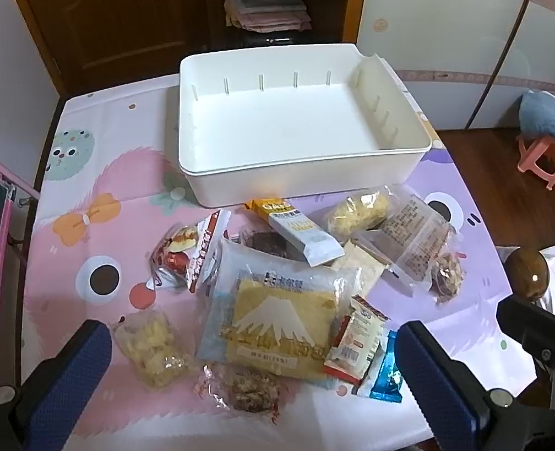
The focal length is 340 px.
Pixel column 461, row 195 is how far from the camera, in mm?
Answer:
461 mm
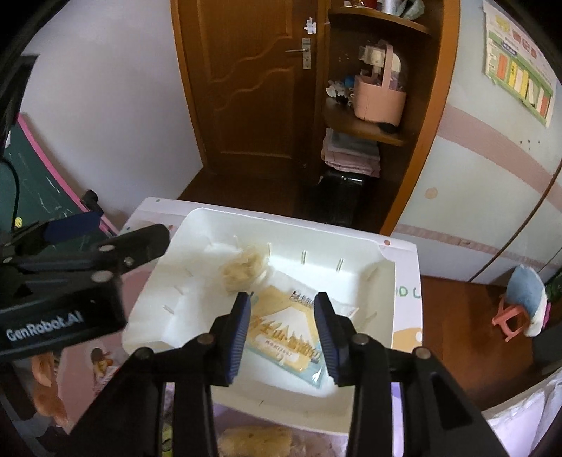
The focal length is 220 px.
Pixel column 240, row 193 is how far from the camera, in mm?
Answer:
1449 mm
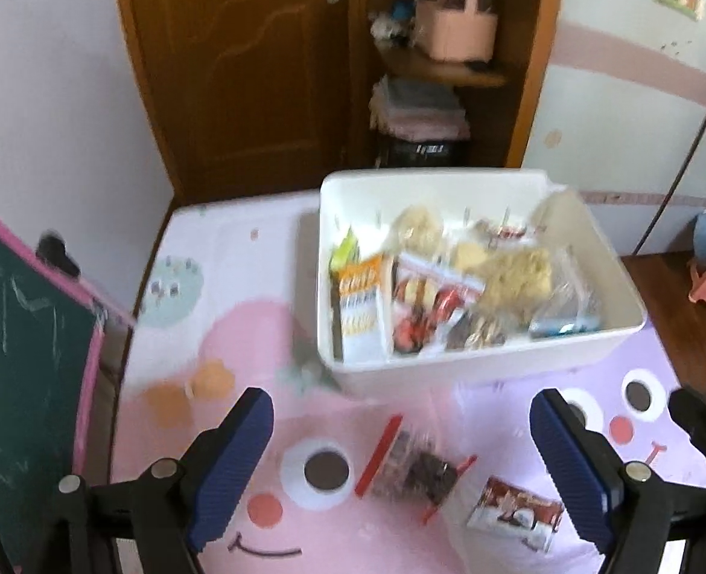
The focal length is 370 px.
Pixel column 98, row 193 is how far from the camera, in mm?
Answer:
983 mm
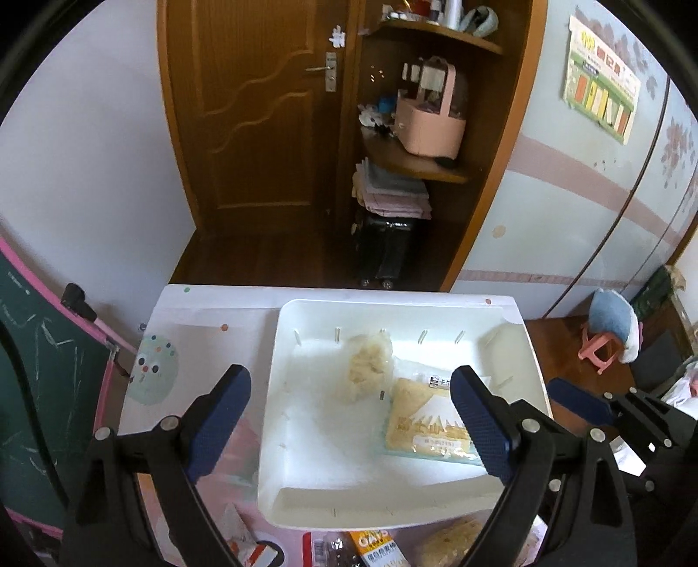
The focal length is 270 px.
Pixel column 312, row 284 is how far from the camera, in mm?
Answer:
1287 mm
